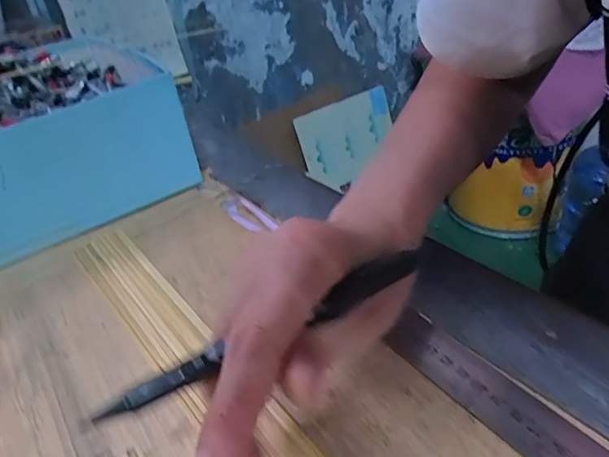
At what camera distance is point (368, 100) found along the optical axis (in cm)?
127.3

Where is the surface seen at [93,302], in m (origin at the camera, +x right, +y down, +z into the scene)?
(-0.137, 0.048, 0.317)

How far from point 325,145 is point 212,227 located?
0.88 m

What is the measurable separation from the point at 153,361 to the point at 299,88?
3.168 feet

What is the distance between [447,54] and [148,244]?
246 mm

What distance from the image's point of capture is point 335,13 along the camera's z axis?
3.773 feet

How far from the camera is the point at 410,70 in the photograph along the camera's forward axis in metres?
1.34

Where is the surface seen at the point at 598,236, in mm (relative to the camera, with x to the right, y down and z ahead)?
(227, 6, 376)

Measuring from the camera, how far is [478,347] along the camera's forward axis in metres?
0.25

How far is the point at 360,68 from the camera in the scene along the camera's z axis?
49.20 inches

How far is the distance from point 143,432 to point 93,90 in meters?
0.30

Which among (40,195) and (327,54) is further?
(327,54)

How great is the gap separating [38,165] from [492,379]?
368mm

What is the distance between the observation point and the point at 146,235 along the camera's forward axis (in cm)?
38.1

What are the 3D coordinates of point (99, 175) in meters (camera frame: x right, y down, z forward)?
(-0.193, -0.050, 0.459)

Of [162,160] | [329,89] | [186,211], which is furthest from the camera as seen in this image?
[329,89]

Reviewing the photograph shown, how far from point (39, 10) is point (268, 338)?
0.86 metres

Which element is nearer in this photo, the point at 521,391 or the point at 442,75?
the point at 521,391

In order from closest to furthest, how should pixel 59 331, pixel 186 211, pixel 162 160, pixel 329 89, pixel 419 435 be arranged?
pixel 419 435, pixel 59 331, pixel 186 211, pixel 162 160, pixel 329 89

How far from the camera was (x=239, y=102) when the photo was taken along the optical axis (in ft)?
3.50

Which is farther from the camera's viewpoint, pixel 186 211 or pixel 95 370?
pixel 186 211

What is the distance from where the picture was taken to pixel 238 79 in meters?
1.06

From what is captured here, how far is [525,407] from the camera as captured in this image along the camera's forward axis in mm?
221
